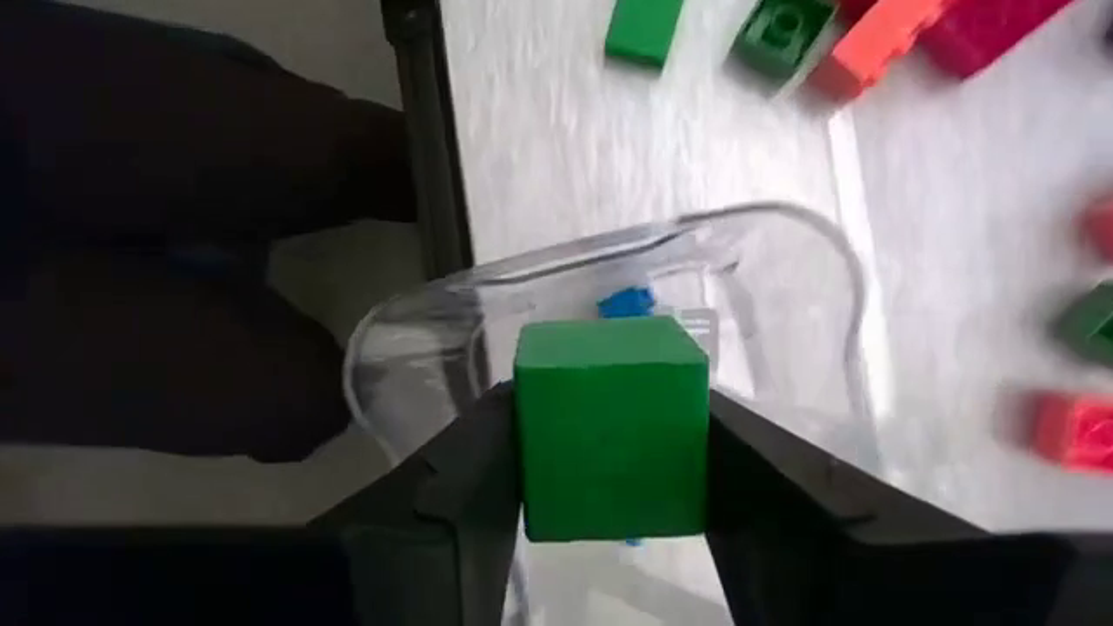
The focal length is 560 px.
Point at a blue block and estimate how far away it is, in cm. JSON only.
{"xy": [623, 303], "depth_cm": 25.0}
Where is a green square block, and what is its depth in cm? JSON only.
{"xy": [613, 426], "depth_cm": 8.7}
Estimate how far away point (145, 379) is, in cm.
54.2
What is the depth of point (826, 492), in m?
0.065
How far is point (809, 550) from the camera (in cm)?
6.7
